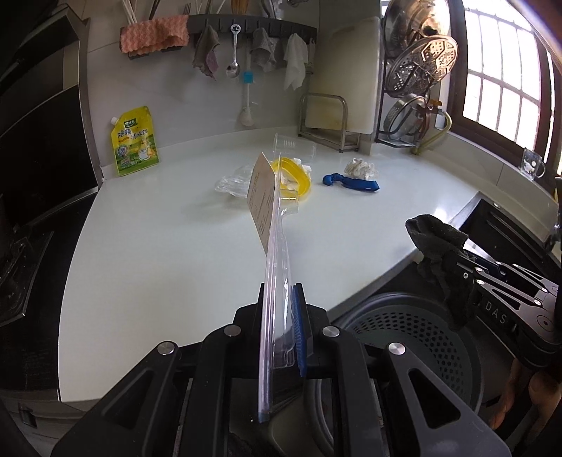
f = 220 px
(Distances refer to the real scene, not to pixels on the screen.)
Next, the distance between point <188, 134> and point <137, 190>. 25.9 cm
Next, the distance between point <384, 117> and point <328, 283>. 56.5 cm
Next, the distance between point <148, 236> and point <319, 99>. 61.3 cm
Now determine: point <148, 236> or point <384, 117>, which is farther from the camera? point <384, 117>
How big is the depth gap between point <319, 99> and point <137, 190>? 19.5 cm
